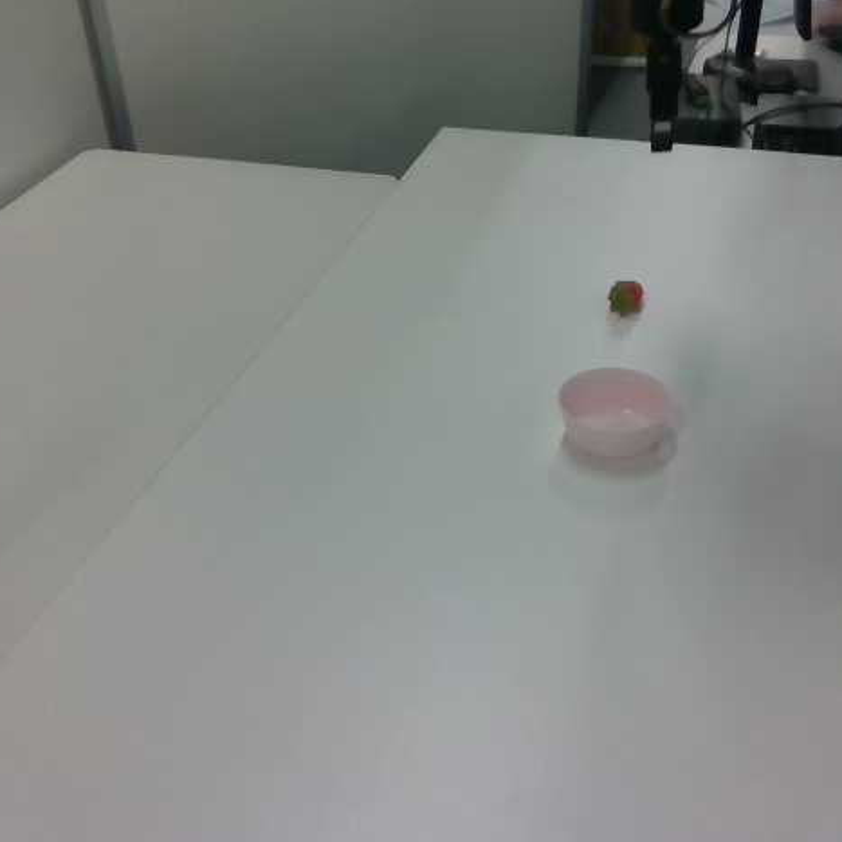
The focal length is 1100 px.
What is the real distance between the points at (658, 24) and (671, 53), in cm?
3.1
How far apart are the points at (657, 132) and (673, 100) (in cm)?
4.5
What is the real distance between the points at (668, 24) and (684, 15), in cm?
1.7
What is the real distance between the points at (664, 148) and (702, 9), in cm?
13.5
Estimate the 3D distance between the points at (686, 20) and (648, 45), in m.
0.065
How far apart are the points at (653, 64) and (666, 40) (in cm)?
3.4
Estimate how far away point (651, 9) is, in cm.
106.9
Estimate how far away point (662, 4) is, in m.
1.062
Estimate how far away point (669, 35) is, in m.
1.077
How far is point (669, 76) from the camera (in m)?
1.070
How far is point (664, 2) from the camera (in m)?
1.061
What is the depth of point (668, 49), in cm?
108.6
